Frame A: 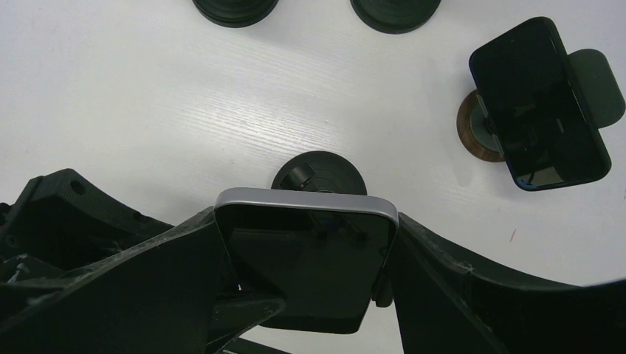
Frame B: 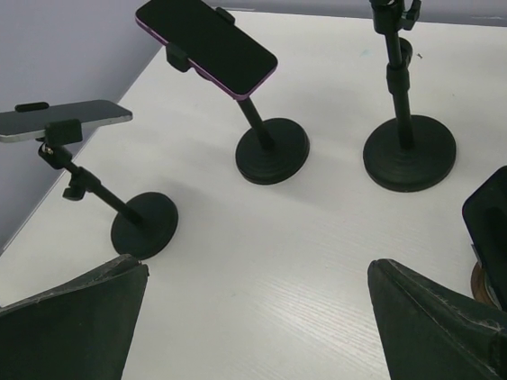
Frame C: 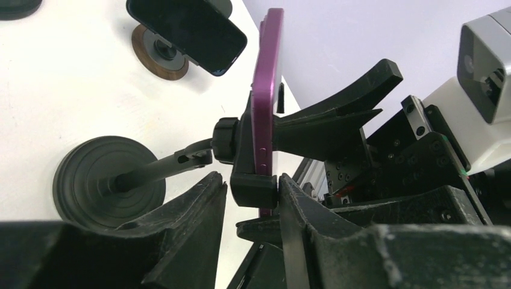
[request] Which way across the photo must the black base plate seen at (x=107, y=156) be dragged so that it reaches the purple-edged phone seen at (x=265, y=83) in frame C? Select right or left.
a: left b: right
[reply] b: right
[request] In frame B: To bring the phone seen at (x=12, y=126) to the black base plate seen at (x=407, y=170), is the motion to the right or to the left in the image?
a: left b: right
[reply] b: right
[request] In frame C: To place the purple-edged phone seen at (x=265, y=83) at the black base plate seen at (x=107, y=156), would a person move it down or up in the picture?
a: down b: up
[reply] a: down
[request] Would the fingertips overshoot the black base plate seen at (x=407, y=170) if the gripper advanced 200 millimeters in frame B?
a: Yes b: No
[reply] b: No
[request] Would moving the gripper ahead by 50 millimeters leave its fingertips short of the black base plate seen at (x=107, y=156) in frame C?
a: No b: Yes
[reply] b: Yes
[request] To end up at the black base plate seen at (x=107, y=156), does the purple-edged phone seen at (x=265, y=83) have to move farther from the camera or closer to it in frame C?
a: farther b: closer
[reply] a: farther
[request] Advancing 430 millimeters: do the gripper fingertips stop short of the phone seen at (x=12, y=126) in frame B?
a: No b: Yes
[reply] a: No
